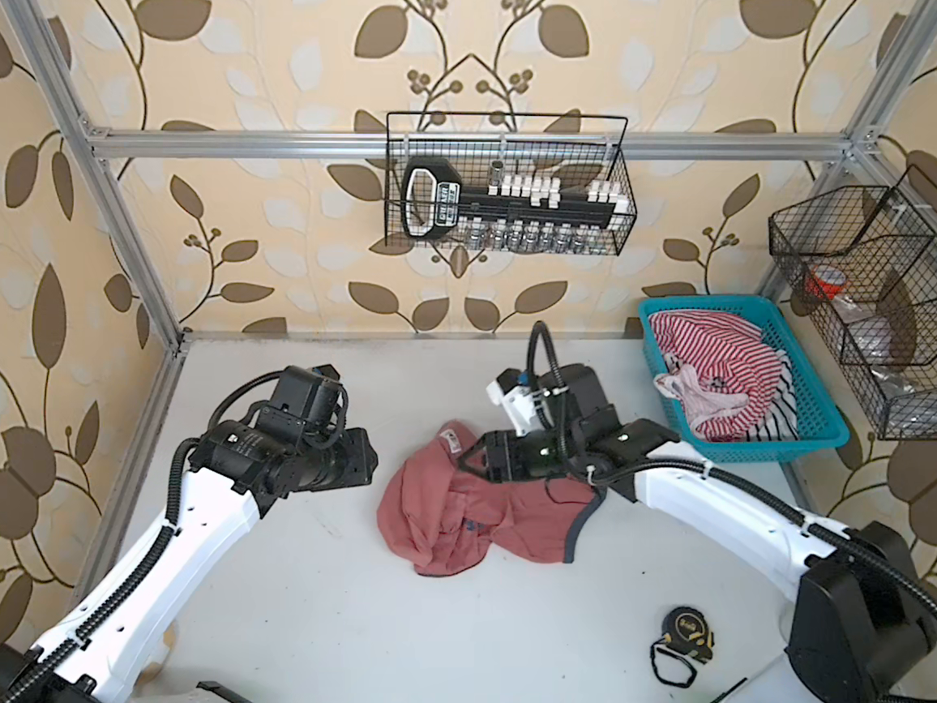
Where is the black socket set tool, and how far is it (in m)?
(509, 212), 0.855 m
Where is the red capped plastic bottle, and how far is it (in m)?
(883, 342), 0.803 m
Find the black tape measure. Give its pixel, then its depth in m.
(668, 648), 0.835 m
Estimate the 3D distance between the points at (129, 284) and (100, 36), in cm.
42.0
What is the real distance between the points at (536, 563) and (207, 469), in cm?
57.9
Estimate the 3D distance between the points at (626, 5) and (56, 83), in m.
0.80
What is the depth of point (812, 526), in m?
0.49
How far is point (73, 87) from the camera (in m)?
0.88
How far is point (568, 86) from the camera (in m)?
0.88
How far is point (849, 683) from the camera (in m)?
0.45
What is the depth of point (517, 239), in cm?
89.8
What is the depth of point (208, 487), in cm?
50.7
